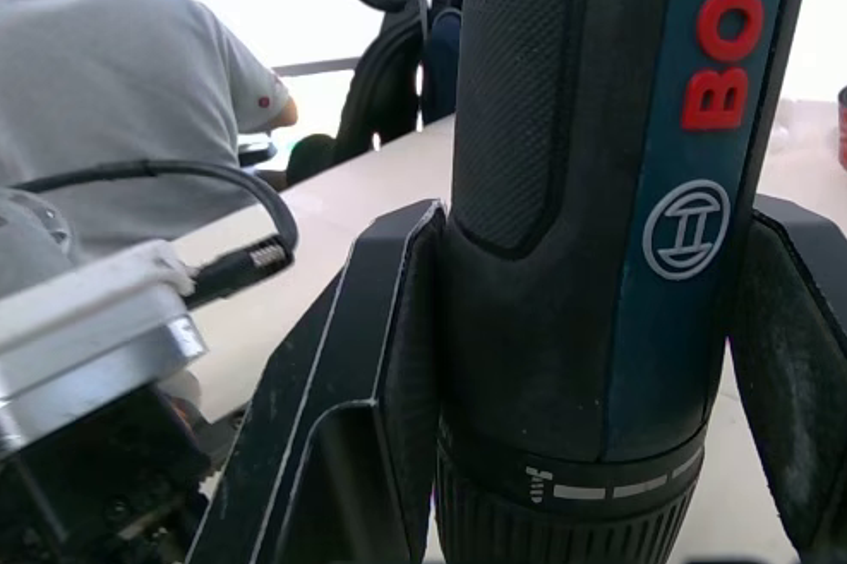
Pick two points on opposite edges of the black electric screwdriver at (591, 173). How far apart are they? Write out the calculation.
Physical span ≈ 3.3 cm
Endpoints: (455, 163), (754, 186)
Apparent span = √((754 - 455)² + (186 - 163)²) = 300 px
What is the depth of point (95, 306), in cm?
11.0
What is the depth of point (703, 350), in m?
0.077
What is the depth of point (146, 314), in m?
0.113
